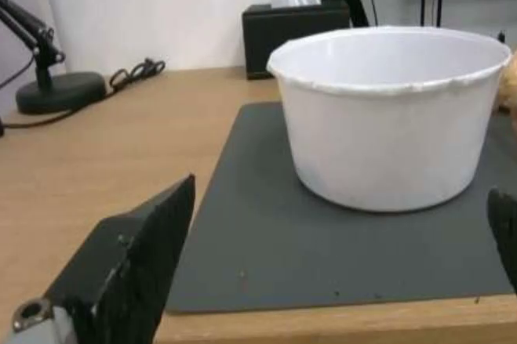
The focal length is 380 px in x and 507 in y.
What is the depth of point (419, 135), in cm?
29.6
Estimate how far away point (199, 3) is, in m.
0.810
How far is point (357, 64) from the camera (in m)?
0.475
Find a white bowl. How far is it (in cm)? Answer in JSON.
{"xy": [387, 106], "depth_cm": 28.4}
